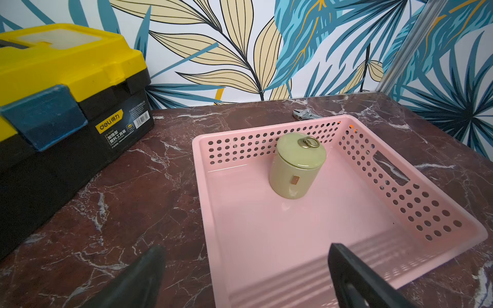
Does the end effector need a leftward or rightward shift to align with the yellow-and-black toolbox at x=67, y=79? left
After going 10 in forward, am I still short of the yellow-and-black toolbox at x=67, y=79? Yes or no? no
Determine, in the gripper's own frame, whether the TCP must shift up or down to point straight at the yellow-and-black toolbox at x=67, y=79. up
